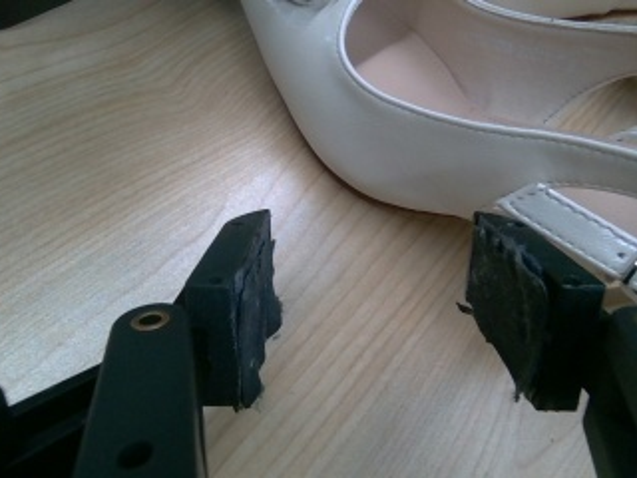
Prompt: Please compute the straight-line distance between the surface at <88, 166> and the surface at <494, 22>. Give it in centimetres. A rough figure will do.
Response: ~15 centimetres

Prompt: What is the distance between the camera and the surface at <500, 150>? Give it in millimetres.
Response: ~110 millimetres

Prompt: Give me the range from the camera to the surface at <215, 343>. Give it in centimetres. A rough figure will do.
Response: ~7 centimetres

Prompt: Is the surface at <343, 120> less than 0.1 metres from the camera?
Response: no

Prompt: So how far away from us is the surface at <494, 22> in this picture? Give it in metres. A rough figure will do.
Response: ~0.15 metres

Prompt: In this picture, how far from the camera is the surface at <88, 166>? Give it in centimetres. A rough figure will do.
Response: ~14 centimetres

